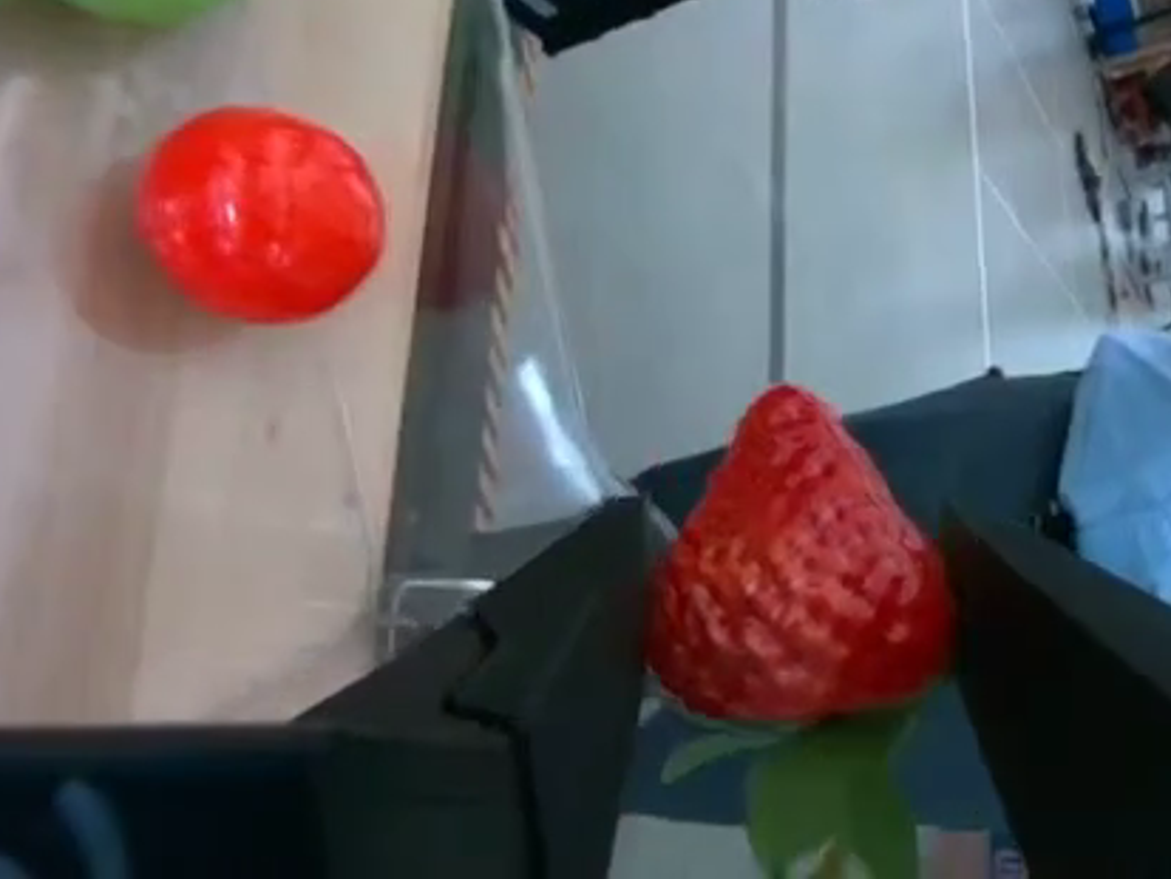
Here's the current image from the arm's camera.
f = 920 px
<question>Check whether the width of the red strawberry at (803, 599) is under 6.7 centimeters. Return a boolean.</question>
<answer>True</answer>
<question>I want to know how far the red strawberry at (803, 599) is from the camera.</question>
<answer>3.6 inches</answer>
